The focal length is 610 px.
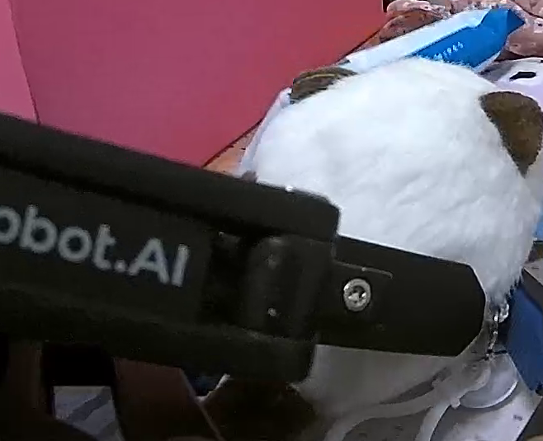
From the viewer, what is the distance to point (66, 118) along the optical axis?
206 mm

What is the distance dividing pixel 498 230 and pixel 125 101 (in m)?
0.161

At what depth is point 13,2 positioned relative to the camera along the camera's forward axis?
175 millimetres

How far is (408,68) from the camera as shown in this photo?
4.79 inches

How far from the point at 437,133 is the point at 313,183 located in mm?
25

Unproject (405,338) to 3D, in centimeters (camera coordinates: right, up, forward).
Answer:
(2.2, -2.0, 9.9)

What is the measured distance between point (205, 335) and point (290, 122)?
0.071 meters

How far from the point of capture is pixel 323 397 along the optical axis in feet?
0.417

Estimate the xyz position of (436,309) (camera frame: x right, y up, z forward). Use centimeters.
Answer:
(2.7, -1.5, 10.0)

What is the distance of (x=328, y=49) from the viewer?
355 mm

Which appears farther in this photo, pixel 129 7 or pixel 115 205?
pixel 129 7

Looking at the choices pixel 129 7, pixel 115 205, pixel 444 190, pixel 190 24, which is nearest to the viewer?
pixel 115 205

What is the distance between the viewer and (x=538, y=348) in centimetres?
10.2

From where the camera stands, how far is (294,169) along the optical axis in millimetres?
121

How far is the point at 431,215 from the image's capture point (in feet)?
0.358

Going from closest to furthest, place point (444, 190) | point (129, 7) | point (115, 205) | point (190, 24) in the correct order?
point (115, 205), point (444, 190), point (129, 7), point (190, 24)

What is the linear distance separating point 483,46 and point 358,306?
163 millimetres

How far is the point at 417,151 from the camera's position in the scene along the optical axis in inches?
4.33

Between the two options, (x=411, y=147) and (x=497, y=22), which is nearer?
(x=411, y=147)

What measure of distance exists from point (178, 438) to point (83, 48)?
0.563ft

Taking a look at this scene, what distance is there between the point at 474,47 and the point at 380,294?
15.4 cm

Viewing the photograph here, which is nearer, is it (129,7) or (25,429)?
(25,429)

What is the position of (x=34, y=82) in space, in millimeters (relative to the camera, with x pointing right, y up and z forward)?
(-80, 43, 191)
